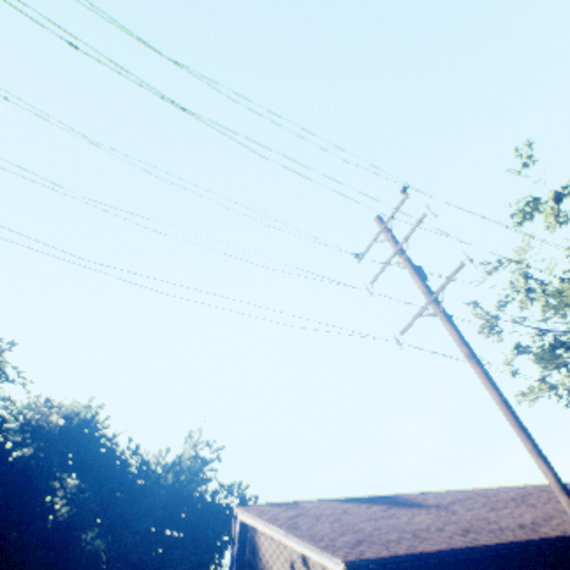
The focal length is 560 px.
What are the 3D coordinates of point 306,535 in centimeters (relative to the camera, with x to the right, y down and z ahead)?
(54, 660, 1413)

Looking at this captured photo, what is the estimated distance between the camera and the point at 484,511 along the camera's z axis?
17813 mm

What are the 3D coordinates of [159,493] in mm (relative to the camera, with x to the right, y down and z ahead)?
(-8110, 13527, 34475)

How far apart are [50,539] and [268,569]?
1807 centimetres

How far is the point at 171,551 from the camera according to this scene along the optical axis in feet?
111

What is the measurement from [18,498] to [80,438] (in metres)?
6.95

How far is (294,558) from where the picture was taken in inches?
588

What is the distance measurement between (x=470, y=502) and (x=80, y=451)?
2352 cm

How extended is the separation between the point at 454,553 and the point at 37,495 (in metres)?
25.7

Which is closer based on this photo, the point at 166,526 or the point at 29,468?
the point at 29,468

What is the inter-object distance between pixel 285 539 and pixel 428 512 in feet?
17.3

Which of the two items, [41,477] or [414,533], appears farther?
[41,477]

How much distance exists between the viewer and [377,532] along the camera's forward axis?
48.1 feet

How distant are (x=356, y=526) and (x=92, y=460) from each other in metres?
23.0

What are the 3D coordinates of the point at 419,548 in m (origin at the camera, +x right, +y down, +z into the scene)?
(3.19, 6.37, 13.12)

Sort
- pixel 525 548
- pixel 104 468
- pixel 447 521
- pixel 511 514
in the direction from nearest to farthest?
pixel 525 548 < pixel 447 521 < pixel 511 514 < pixel 104 468

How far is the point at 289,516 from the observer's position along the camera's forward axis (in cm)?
1652

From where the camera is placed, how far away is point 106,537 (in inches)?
1321

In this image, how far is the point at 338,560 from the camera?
12053 mm

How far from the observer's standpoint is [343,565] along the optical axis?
11672 mm

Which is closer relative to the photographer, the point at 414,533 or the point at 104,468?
the point at 414,533

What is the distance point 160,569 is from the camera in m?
32.4

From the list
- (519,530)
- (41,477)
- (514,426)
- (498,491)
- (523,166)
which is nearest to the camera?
(514,426)
